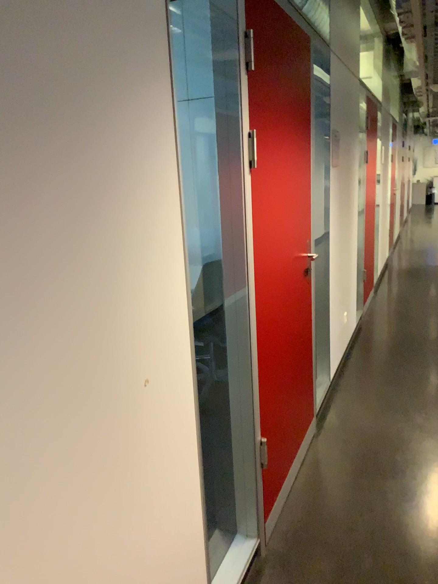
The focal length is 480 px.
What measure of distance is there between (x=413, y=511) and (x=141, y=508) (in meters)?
1.53

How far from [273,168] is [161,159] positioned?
914 mm

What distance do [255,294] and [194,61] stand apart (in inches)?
32.2

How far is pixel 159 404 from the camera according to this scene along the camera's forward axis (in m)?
1.14

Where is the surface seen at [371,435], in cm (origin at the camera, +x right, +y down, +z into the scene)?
(86, 84, 271)

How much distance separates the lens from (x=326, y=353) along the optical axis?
10.7 feet

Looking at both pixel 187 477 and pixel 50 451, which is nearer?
pixel 50 451

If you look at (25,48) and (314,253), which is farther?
(314,253)

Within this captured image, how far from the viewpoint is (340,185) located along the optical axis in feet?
11.0

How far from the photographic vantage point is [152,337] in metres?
1.10

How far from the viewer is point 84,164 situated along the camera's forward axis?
0.85 metres

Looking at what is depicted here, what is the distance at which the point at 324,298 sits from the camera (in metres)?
3.17

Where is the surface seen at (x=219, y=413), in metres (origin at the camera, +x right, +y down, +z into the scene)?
(0.00, 0.50, 1.88)

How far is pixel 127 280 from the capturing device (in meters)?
1.00

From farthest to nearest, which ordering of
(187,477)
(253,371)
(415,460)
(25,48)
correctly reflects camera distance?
(415,460)
(253,371)
(187,477)
(25,48)

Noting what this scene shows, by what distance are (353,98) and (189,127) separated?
237cm

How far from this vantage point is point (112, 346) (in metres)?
0.95

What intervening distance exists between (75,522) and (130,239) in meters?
0.54

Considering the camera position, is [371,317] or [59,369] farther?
[371,317]

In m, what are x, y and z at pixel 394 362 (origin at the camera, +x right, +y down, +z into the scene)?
(1.34, 0.59, 3.68)

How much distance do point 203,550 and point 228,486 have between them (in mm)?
662

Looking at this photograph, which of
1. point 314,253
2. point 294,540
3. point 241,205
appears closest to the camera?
point 241,205

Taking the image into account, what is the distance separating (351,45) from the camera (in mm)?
3629
